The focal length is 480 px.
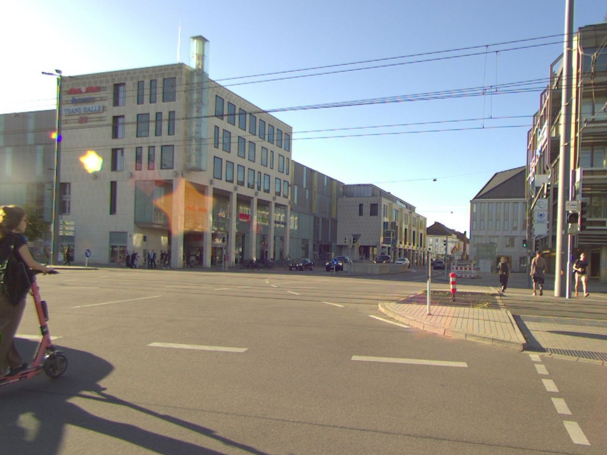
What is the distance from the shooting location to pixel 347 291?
15.2m

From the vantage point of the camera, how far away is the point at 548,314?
392 inches

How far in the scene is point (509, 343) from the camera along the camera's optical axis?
22.8 feet

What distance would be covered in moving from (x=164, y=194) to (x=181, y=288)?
137 ft

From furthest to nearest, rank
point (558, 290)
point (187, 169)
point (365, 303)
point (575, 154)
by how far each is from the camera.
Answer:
point (187, 169) → point (575, 154) → point (558, 290) → point (365, 303)

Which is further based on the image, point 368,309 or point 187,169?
point 187,169

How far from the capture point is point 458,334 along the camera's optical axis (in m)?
7.70

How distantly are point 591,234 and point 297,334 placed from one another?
38.9m

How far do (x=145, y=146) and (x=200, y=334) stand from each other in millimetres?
49605

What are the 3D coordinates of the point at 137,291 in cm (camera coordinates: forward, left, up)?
(1338, 462, -172)

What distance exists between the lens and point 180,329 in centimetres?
773

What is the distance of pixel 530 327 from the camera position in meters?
8.36

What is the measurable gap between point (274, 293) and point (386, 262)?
41.4 m

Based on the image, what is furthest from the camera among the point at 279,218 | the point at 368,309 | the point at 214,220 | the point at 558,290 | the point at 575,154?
the point at 279,218

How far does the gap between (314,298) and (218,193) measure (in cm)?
5387

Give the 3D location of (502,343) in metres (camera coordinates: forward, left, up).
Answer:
(7.01, -3.02, -1.68)

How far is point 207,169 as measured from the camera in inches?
2225

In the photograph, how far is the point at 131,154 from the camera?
54.0 meters

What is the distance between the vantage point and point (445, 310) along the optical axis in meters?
9.55

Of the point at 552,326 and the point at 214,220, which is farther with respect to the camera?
the point at 214,220

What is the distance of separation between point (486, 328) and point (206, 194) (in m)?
51.0

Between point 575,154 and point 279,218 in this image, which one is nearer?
point 575,154

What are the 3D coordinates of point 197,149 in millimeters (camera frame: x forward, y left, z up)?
(52064, 11289, 7944)
